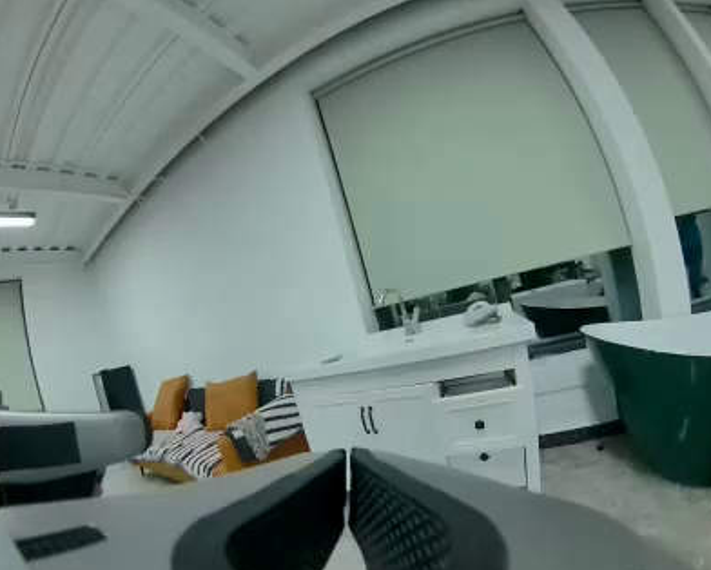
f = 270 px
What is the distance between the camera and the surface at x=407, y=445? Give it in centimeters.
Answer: 99.5 cm
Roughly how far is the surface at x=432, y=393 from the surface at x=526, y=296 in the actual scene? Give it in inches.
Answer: 50.2 in
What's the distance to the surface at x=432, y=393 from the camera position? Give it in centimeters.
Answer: 95.7 cm
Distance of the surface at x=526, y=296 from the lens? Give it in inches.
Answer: 69.7 in
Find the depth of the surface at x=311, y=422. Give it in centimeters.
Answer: 116.1 cm
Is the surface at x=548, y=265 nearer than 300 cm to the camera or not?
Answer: yes
